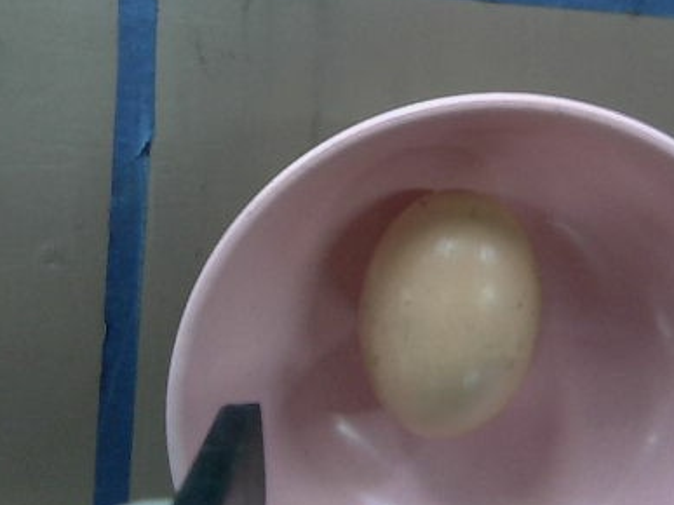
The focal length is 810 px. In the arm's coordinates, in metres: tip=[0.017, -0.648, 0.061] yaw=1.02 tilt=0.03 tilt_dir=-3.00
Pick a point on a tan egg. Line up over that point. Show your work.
Tan egg: at (450, 300)
Where the gripper would land: (464, 389)
Error right in the image ≈ -0.003 m
Error up in the image ≈ 0.020 m
Image right, in the arm's axes = (cos(yaw), sin(yaw)) = (cos(1.02), sin(1.02)) = (0.523, 0.852)
Image up, in the arm's axes = (-sin(yaw), cos(yaw)) = (-0.852, 0.523)
Move = error right × image right + error up × image up = -0.003 × (0.523, 0.852) + 0.020 × (-0.852, 0.523) = (-0.019, 0.008) m
Target = tip + move = (0.017, -0.648) + (-0.019, 0.008) = (-0.002, -0.640) m
Length of the move = √((-0.019)² + 0.008²) = 0.021 m
Lined up already (within 0.02 m)? 0.021 ≥ 0.02, so no
